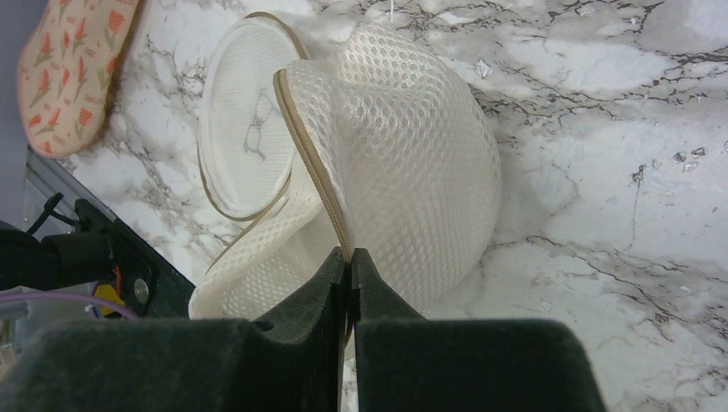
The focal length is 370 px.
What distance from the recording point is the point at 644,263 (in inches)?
7.22

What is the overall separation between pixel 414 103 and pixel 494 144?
0.062 m

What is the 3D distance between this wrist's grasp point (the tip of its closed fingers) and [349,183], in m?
0.030

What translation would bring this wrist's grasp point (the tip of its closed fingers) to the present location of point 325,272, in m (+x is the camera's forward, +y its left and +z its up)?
(-0.037, 0.006, -0.001)

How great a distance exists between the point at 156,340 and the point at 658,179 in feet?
0.712

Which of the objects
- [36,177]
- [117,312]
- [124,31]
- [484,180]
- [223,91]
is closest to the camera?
[484,180]

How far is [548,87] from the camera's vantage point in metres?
0.200

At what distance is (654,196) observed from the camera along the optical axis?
0.179 m

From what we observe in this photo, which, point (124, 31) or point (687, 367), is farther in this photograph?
point (124, 31)

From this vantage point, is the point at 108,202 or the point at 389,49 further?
the point at 108,202

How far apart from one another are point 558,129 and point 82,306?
24.73 inches

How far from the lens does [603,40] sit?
18.5 centimetres

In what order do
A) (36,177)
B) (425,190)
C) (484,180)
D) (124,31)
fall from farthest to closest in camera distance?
(36,177) > (124,31) > (484,180) > (425,190)

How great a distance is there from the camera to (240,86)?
308mm

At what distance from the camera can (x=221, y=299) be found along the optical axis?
186 mm

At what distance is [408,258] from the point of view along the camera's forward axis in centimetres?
16.2

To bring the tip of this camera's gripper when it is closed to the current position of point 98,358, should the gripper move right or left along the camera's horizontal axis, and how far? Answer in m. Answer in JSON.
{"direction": "left", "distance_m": 0.016}

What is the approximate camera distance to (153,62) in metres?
0.391

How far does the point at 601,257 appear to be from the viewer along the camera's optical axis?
193 mm

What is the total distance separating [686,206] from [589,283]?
57 millimetres

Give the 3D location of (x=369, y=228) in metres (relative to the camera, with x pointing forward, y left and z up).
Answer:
(0.145, -0.001, -0.008)

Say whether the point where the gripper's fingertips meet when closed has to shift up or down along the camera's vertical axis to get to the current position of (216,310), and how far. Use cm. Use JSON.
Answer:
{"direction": "down", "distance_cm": 3.3}

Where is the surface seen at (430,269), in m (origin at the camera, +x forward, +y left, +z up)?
(0.174, -0.030, -0.029)

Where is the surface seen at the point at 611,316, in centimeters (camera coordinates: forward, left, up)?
(19.3, -12.8, -5.6)

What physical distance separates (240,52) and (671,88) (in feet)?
0.937

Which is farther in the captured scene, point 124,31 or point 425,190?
point 124,31

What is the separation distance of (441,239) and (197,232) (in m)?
0.290
